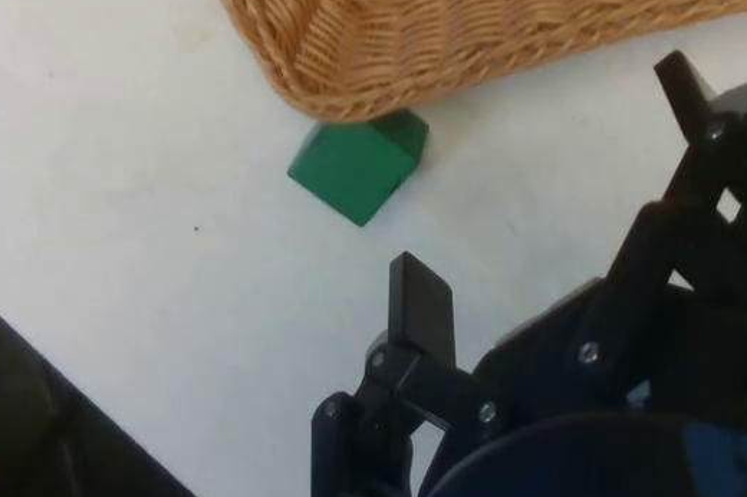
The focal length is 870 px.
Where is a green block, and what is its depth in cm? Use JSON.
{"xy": [356, 164], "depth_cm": 43.2}
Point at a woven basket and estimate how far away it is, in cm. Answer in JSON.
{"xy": [362, 28], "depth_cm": 42.6}
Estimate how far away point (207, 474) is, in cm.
64.3
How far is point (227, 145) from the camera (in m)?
0.491
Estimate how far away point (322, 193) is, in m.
0.444
